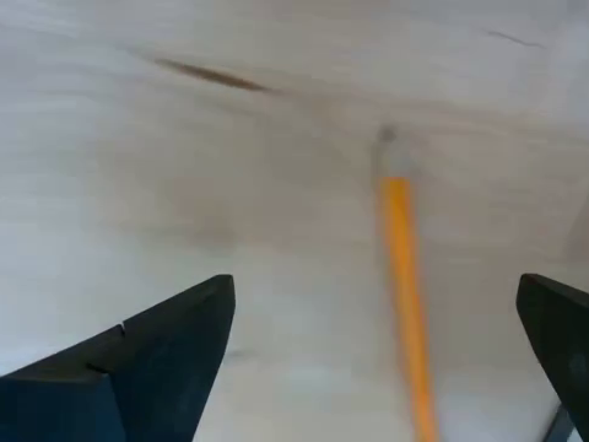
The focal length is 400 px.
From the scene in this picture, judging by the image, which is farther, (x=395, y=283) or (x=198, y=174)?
(x=395, y=283)

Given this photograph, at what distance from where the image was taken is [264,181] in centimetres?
11.3

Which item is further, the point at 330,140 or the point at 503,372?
the point at 503,372

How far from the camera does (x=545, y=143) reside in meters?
0.12

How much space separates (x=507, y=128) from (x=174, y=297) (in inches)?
4.07

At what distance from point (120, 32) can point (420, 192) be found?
0.09m

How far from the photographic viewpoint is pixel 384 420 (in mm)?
157

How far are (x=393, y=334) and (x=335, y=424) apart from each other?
46 millimetres

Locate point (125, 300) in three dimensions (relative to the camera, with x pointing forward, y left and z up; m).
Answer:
(0.123, 0.050, -0.024)

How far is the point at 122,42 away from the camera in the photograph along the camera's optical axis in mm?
97

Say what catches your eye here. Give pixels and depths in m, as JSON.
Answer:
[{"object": "pale wooden worktop", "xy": [87, 184], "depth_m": 0.109}]

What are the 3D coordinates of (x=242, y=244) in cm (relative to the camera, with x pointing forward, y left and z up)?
(12.0, 1.5, -0.7)

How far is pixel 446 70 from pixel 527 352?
0.388 feet

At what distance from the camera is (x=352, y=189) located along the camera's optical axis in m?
0.12

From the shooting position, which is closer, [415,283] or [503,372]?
[415,283]

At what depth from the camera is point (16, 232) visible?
112 mm

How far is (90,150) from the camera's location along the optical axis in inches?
4.15

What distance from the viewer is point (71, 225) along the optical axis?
11.2 cm
